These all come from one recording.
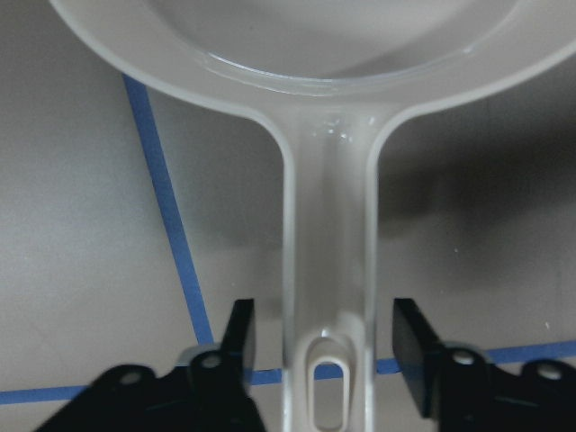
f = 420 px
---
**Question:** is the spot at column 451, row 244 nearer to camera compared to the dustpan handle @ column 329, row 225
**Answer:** No

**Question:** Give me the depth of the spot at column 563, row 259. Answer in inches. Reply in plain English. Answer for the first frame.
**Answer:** 8.1 in or so.

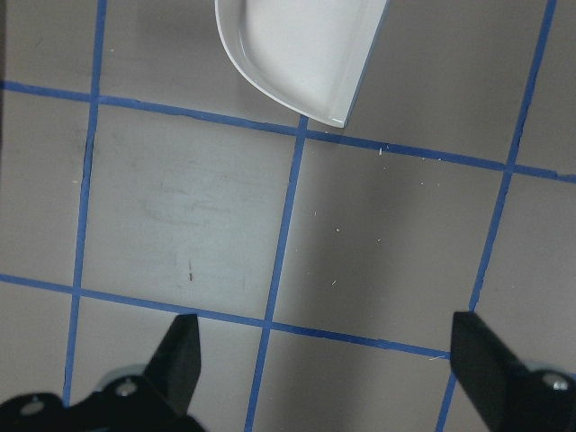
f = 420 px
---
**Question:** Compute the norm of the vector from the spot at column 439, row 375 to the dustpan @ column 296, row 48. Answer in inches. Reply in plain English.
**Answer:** It's about 16.7 in.

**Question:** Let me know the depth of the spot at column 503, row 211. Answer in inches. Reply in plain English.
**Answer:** That's 19.1 in.

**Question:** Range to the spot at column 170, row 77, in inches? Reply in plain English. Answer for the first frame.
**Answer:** It's 7.3 in away.

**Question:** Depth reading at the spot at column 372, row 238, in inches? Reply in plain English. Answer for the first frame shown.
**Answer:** Roughly 6.6 in.

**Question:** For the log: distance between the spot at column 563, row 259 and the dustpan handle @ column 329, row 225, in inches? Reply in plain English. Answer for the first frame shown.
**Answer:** They're about 4.9 in apart.

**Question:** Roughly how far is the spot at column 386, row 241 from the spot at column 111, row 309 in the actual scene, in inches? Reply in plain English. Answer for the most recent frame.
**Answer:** About 13.7 in, straight-line.

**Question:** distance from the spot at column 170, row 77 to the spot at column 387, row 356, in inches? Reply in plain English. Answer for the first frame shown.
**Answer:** About 7.0 in, straight-line.

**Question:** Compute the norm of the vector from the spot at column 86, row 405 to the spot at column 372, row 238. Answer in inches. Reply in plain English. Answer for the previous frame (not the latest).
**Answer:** I get 4.5 in.

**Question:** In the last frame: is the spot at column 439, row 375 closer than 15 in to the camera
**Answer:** No

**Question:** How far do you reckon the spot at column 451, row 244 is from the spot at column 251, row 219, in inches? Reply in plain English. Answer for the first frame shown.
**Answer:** Best guess: 3.9 in.

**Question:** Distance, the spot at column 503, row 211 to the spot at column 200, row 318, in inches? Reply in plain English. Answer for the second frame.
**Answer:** Roughly 15.0 in in a straight line.

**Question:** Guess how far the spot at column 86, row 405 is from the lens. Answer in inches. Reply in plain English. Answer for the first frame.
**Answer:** The spot at column 86, row 405 sits about 3.5 in away.

